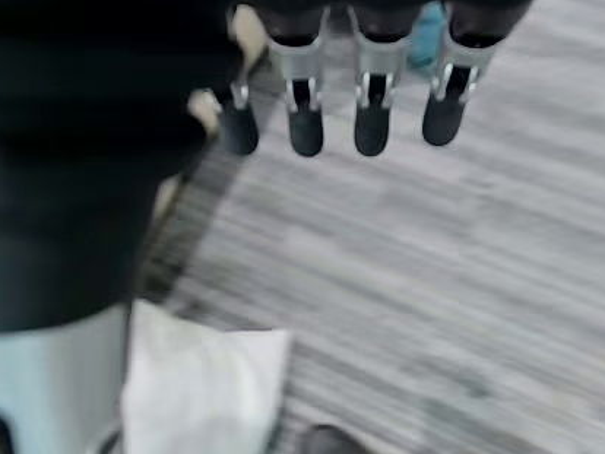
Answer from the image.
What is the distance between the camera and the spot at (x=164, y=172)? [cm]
The camera is separated from the spot at (x=164, y=172) by 6.7 centimeters.

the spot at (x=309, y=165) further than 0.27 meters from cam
yep

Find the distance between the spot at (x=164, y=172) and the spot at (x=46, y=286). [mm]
The distance of the spot at (x=164, y=172) from the spot at (x=46, y=286) is about 21 millimeters.

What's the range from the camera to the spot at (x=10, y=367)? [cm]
The z-distance from the camera to the spot at (x=10, y=367) is 6.7 centimeters.

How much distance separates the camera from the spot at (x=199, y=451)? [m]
Relative to the camera, the spot at (x=199, y=451) sits at a depth of 0.398 meters.

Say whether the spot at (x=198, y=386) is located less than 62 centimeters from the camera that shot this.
yep

